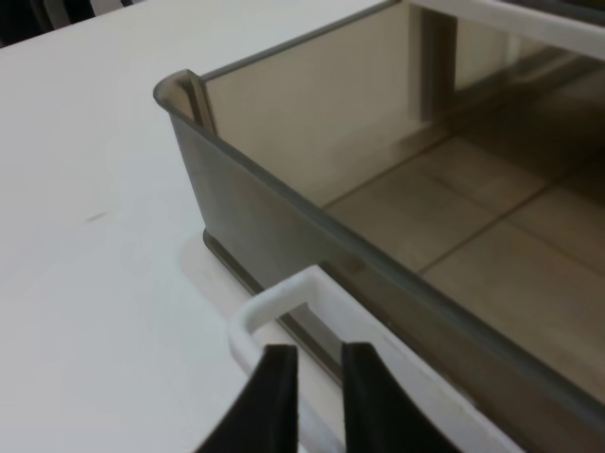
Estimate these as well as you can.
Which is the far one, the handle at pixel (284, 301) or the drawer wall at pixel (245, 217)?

The drawer wall

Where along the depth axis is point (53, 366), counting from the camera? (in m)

~0.25m

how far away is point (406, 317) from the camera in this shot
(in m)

~0.15m

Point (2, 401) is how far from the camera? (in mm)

~235mm

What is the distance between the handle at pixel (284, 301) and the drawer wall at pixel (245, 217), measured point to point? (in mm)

~55mm

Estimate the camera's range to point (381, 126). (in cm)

~32cm

